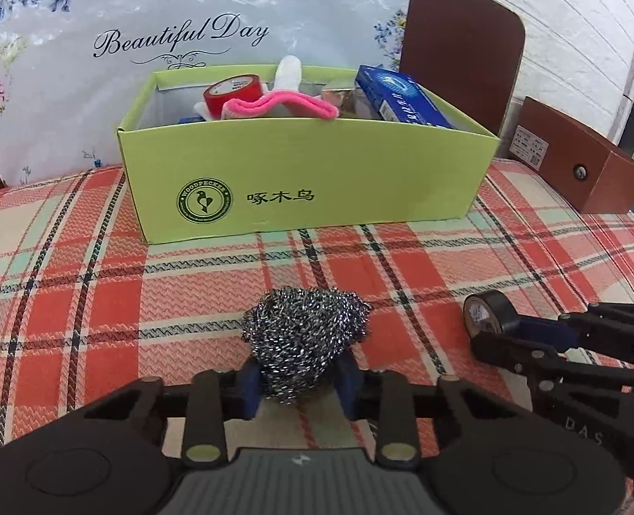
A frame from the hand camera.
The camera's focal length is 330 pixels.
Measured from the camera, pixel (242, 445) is 5.2 in away.
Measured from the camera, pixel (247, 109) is 6.6 in away.
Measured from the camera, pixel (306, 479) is 2.0 in away.
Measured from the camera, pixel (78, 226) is 8.6 in away.
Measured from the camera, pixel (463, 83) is 14.6 in away.
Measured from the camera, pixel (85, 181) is 10.5 in away.
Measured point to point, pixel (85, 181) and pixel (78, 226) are 3.2 in apart.
